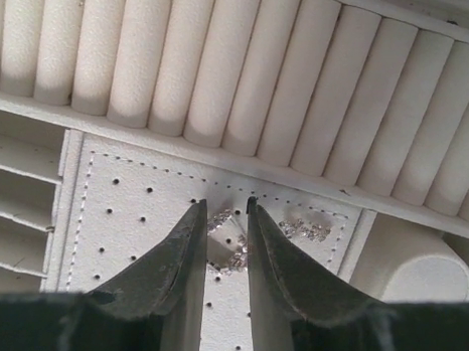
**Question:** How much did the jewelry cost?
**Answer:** I can't tell its price from the photo.

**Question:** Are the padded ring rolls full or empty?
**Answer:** Empty, no rings visible

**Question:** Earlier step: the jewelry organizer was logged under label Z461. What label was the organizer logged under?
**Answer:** The organizer was logged under label Z461.

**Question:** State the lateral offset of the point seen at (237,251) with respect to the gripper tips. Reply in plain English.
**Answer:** It's 0.4 centimetres right.

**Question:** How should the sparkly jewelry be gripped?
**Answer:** Gently, without bending it

